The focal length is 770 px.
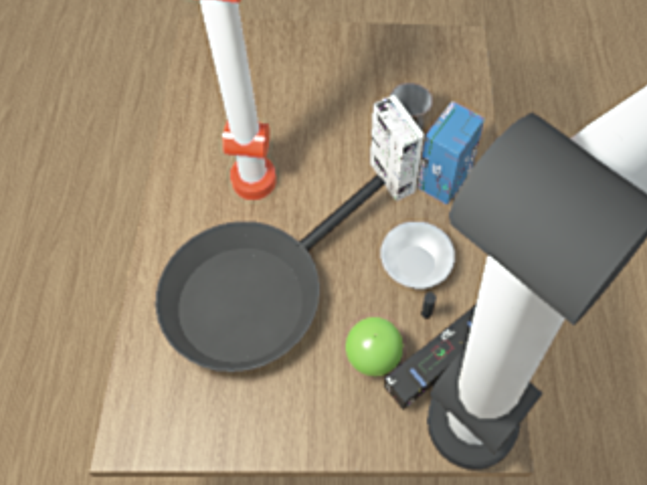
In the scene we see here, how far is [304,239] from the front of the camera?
1.209 meters

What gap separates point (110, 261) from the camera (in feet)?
6.375

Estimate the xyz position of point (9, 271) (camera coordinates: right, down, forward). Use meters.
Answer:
(-0.746, 0.064, 1.937)

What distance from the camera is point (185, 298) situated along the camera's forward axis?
1.214m

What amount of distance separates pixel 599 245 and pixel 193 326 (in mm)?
833

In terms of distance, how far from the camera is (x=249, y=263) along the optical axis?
4.062 feet

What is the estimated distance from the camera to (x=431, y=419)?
3.567 ft

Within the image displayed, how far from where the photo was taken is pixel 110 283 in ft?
6.285

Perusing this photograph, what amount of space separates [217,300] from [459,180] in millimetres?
435

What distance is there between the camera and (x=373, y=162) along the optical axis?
51.66 inches

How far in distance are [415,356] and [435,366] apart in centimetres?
3.2

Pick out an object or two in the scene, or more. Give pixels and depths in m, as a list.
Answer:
- box (395, 148): 1.180 m
- pan (245, 289): 1.217 m

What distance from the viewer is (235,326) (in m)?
1.190

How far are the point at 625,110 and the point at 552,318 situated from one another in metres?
0.172

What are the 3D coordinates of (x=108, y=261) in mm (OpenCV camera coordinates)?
(-519, 42, 1943)
